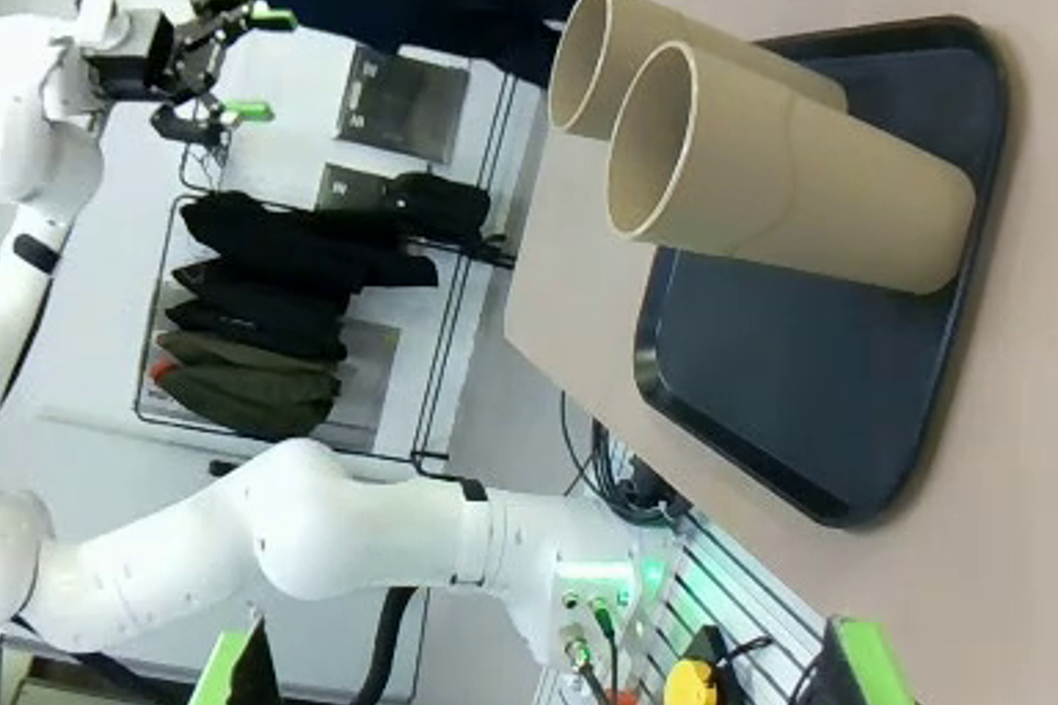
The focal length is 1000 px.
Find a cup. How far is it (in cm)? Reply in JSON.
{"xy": [734, 163], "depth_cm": 38.1}
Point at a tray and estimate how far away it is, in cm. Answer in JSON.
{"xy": [803, 375], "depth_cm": 55.2}
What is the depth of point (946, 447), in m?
0.428
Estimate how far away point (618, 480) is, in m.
1.030
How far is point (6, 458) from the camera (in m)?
4.181
